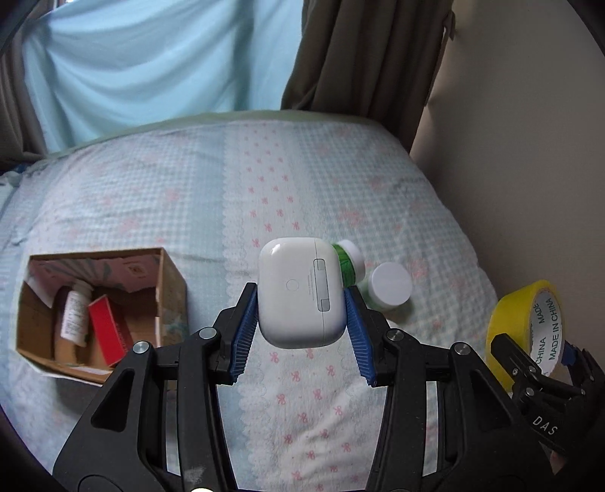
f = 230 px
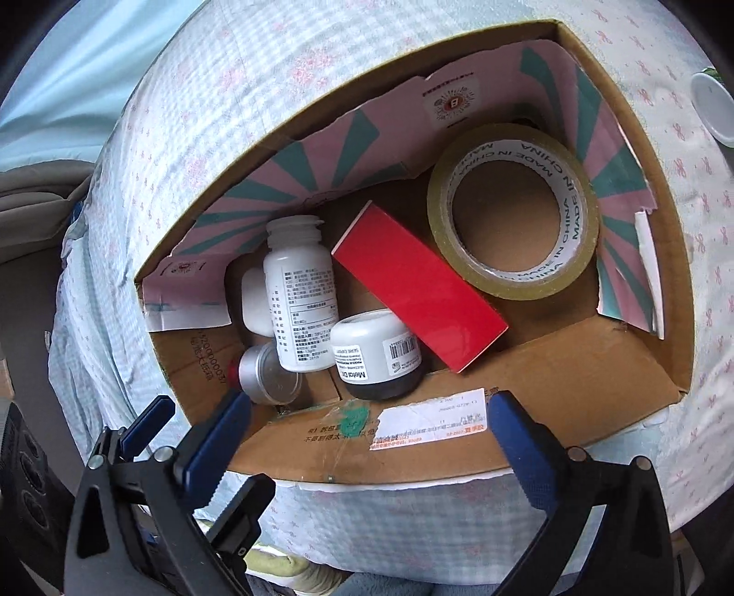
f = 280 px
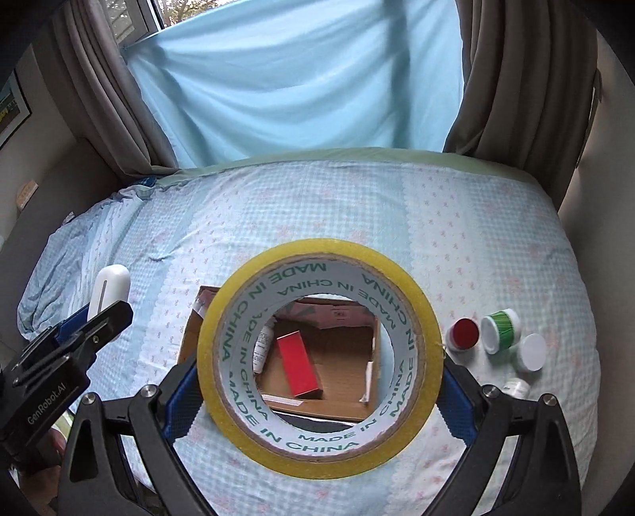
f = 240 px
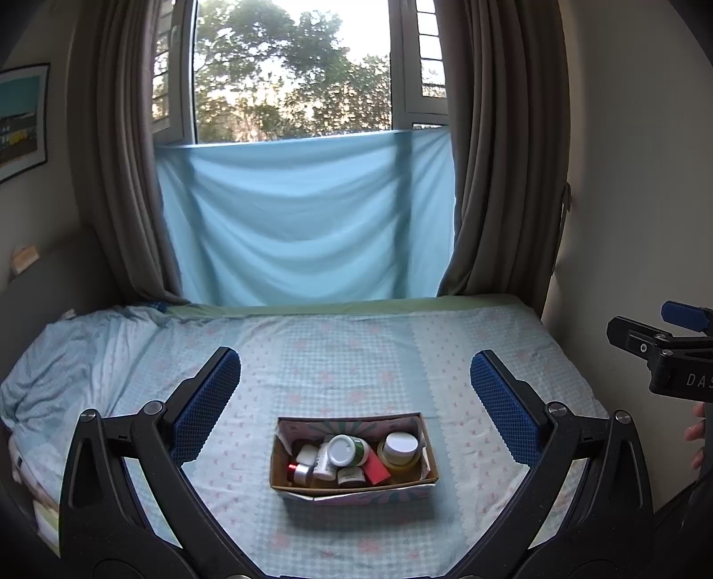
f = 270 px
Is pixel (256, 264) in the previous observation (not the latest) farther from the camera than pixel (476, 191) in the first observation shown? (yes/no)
No.

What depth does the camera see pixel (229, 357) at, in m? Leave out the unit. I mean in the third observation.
0.090

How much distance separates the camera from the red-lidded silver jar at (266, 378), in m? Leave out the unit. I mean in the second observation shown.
0.193

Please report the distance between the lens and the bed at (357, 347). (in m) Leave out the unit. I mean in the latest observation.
0.808

